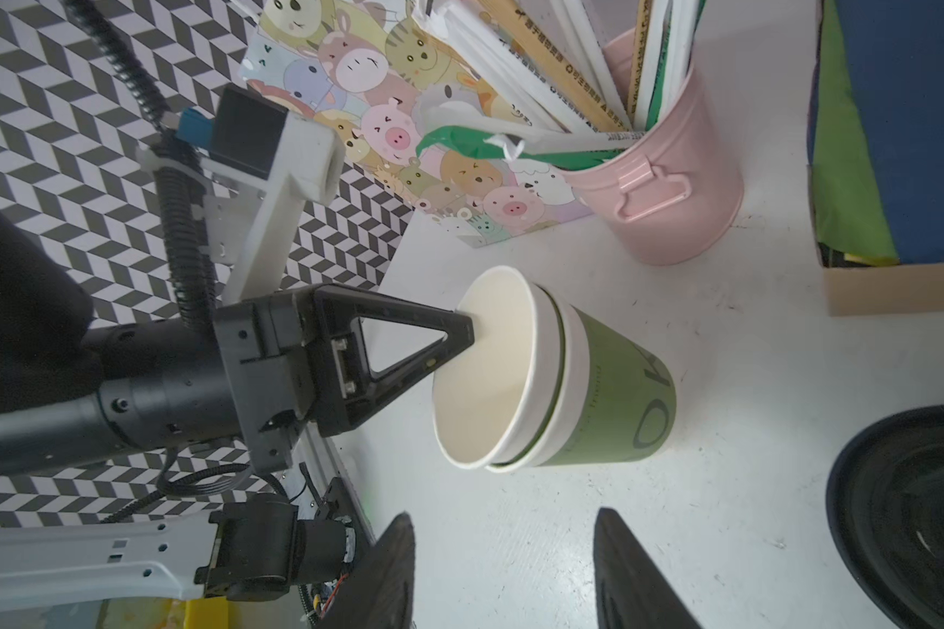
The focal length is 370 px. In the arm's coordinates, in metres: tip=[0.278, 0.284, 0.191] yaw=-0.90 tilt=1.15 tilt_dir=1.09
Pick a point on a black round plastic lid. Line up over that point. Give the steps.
Black round plastic lid: pixel (905, 473)
Going straight down, the gripper lands at: (689, 542)
Gap right in the picture ≈ 0.095 m
Gap up in the picture ≈ 0.024 m
Picture right, in the arm's axes = (cos(yaw), sin(yaw)) = (cos(-0.90), sin(-0.90)) = (0.622, -0.783)
Picture up, in the arm's axes = (-sin(yaw), cos(yaw)) = (0.783, 0.622)
Move = gap right × picture right + gap up × picture up = 0.095 × (0.622, -0.783) + 0.024 × (0.783, 0.622) = (0.078, -0.059) m
Goal = tip + move = (0.278, 0.284) + (0.078, -0.059) = (0.356, 0.225) m
Length of the move = √(0.078² + (-0.059)²) = 0.098 m
Already lined up (within 0.02 m)? 0.098 ≥ 0.02, so no
